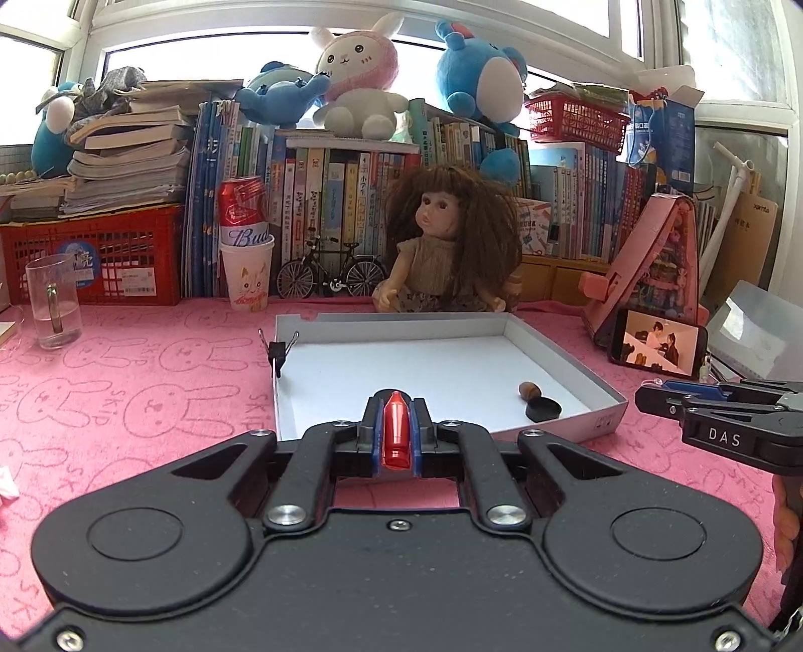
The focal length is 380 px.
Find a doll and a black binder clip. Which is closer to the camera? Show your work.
Doll: at (452, 222), depth ≈ 48.3 cm
Black binder clip: at (277, 351), depth ≈ 31.8 cm
Compare the depths: 31.8 < 48.3
Closer to the camera: black binder clip
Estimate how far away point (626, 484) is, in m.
0.061
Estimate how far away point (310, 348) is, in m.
0.405
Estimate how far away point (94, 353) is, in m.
0.320
